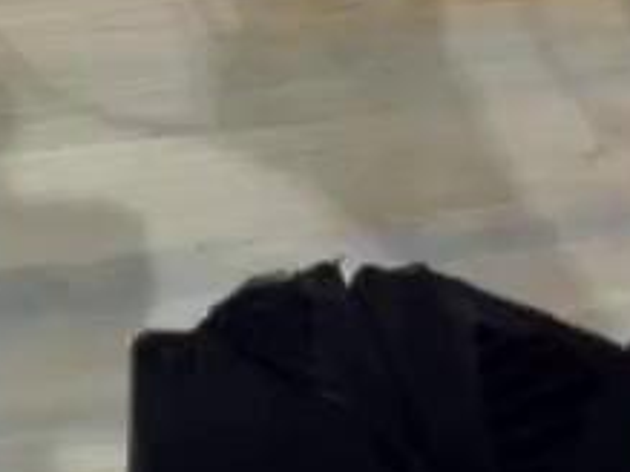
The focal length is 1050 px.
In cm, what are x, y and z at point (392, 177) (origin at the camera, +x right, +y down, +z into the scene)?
(3.3, -2.6, 47.8)

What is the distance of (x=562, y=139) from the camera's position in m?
0.52

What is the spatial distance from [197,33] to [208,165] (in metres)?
0.06

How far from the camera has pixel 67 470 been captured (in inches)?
16.38

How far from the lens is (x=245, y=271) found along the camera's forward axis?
0.45 metres

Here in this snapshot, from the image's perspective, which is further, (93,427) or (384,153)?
(384,153)

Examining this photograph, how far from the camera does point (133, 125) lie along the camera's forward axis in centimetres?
41.9

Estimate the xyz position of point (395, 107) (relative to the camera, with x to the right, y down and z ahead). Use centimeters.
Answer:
(3.4, -5.6, 47.6)

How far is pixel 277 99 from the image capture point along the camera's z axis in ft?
1.47

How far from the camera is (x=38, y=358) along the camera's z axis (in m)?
0.41

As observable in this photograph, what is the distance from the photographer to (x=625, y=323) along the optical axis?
0.54m

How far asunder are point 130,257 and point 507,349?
281 millimetres

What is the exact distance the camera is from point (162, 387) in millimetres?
146

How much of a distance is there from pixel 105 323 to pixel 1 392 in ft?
0.16

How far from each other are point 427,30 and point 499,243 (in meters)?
0.10

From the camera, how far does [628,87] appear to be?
1.752ft

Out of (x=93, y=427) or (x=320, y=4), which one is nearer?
(x=93, y=427)

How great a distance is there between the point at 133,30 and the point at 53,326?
0.12m

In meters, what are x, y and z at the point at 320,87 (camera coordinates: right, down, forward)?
(0.002, -0.064, 0.458)

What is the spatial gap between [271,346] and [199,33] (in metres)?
0.29
